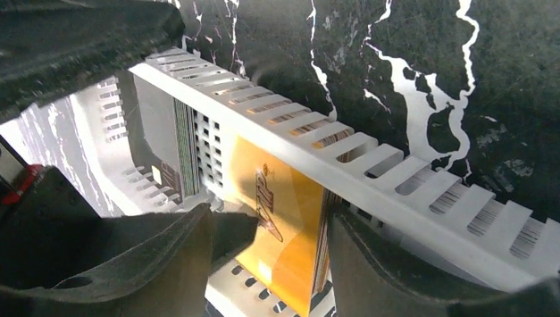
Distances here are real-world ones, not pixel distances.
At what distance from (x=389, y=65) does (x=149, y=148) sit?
16.0cm

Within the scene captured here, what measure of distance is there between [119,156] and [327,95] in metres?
0.164

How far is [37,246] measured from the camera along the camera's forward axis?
150 millimetres

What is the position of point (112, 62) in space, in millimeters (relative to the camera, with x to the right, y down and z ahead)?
(-38, -21, 86)

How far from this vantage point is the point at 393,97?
12.3cm

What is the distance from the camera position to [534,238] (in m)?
0.090

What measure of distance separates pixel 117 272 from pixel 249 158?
78mm

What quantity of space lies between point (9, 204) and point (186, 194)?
3.58 inches

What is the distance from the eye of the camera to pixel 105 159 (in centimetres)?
24.6

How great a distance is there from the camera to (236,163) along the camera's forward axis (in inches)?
6.28

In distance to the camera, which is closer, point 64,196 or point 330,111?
point 330,111

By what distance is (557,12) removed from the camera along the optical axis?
86mm

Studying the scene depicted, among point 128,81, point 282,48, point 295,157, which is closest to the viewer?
point 295,157

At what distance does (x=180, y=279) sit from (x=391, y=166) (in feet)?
0.222

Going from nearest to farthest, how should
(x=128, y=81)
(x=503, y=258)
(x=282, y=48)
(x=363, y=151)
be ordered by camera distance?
1. (x=503, y=258)
2. (x=363, y=151)
3. (x=282, y=48)
4. (x=128, y=81)

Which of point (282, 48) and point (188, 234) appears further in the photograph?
point (282, 48)

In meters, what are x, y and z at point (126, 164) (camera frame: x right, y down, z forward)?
(-0.100, 0.004, 0.250)

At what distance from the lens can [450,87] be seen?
0.357 feet

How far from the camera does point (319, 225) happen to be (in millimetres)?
135

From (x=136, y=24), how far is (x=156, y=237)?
5.5cm

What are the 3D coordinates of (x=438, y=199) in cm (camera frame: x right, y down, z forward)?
(4.0, 1.1, 9.9)

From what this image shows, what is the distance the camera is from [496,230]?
0.296 feet

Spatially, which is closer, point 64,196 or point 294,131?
point 294,131
